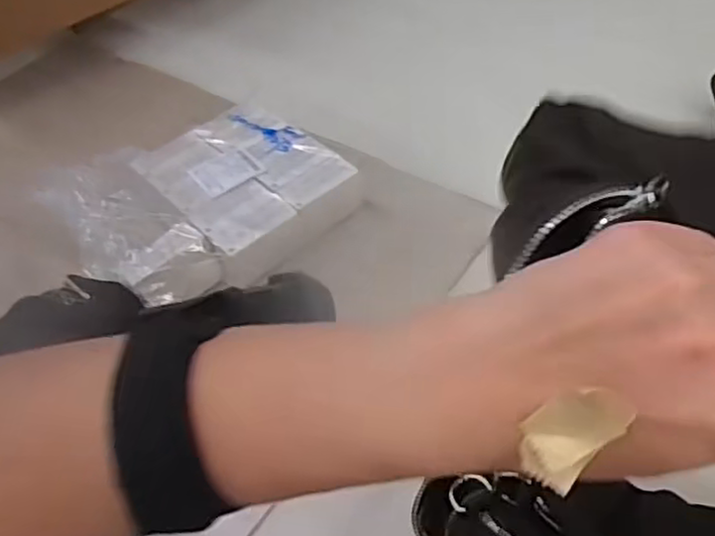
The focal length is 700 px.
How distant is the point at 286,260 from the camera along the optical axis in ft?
2.431

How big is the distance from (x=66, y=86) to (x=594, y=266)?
38.98 inches

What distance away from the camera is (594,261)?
20.0 centimetres

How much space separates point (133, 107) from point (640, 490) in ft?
2.762

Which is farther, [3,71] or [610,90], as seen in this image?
[3,71]

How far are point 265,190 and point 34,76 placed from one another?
0.490 metres

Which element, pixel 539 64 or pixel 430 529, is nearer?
pixel 430 529

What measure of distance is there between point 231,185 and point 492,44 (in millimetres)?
354

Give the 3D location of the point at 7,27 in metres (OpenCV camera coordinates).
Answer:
(-0.461, -0.318, 0.959)

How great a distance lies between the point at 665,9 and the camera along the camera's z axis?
3.599 ft

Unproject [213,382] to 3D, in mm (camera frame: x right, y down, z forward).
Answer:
(-42, 34, 212)

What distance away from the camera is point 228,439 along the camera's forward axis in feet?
0.678

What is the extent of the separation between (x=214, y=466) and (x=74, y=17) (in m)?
0.988

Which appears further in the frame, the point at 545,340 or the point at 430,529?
the point at 430,529

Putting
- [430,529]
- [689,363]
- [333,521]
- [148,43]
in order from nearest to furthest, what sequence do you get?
[689,363]
[430,529]
[333,521]
[148,43]

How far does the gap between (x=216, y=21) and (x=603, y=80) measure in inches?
28.09

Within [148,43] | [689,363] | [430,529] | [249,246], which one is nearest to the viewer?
[689,363]

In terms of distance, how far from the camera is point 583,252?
0.673 ft

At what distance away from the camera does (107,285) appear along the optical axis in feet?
2.220

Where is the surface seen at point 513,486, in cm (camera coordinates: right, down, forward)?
(9.8, 13.7, 43.4)

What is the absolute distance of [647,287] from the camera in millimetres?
186

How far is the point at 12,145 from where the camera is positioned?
3.174 ft

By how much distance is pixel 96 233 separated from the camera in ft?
2.420
